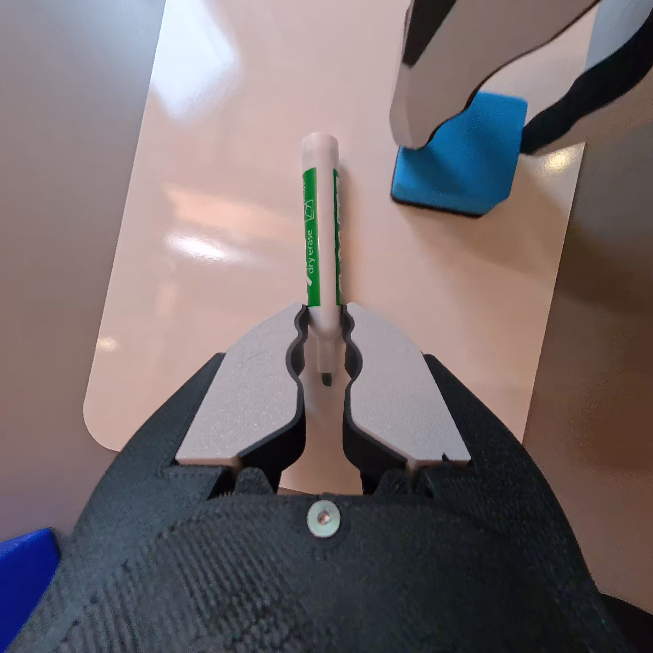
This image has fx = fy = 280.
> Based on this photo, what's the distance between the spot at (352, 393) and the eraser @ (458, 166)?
approximately 114 mm
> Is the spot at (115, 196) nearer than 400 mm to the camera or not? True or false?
true
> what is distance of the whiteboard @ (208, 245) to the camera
approximately 151 mm
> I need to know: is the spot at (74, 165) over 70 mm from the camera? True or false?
true
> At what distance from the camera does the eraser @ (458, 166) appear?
approximately 126 mm
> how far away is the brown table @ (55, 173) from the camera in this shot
approximately 154 mm
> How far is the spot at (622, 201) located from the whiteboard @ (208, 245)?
approximately 218 mm
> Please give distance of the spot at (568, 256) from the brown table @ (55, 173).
approximately 278 mm
